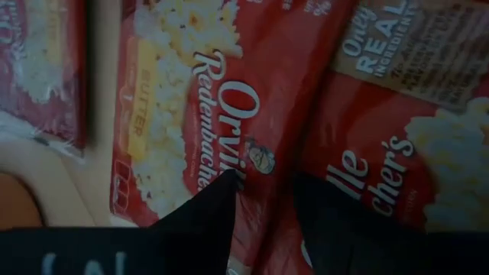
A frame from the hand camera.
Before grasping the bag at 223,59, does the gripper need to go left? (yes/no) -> yes
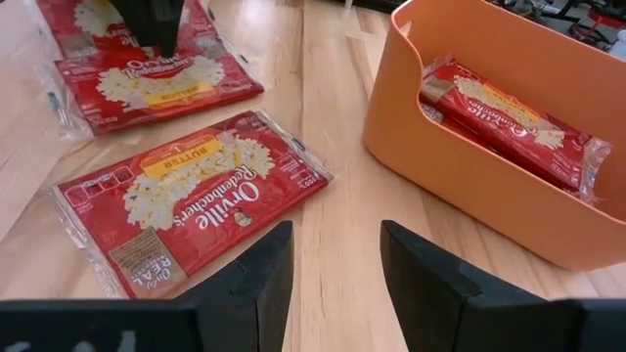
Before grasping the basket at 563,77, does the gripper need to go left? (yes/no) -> no
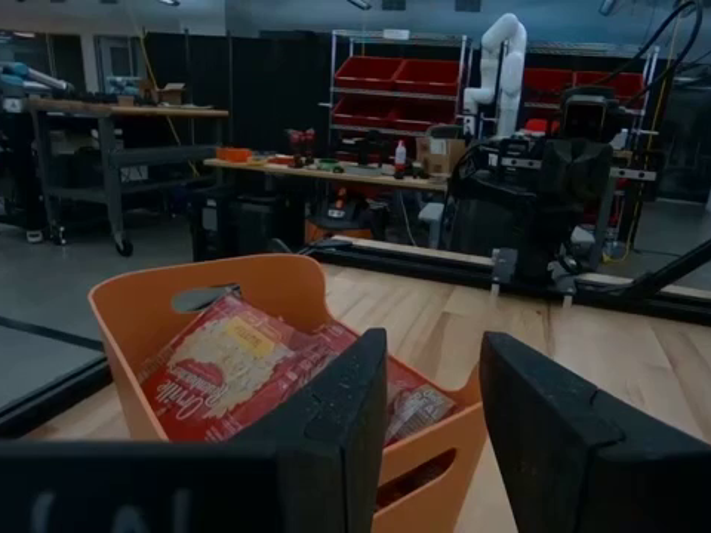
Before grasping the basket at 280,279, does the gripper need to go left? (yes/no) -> yes
